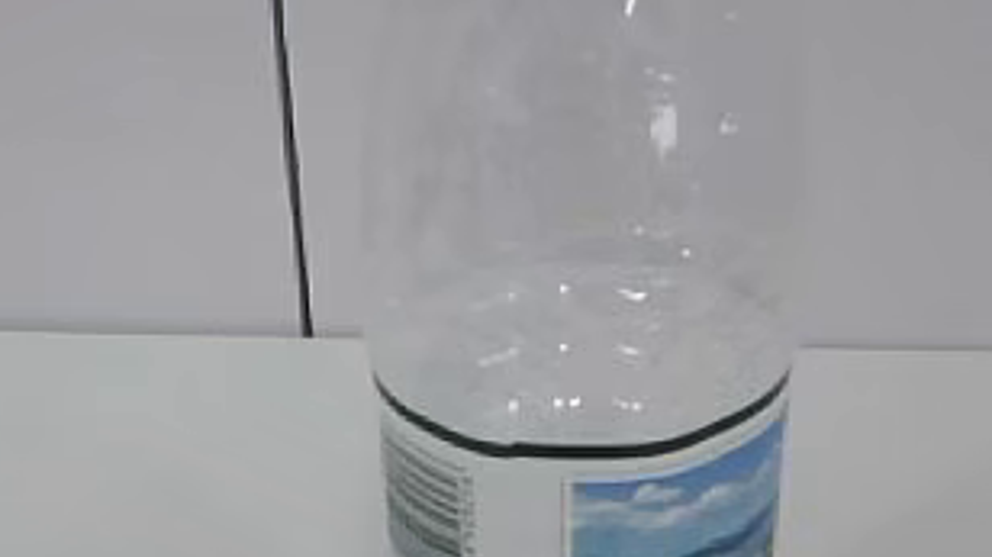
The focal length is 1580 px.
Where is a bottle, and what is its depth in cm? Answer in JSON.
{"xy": [581, 133], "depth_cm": 20.2}
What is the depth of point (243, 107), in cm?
48.5
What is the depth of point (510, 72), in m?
0.200
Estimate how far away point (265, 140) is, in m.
0.490
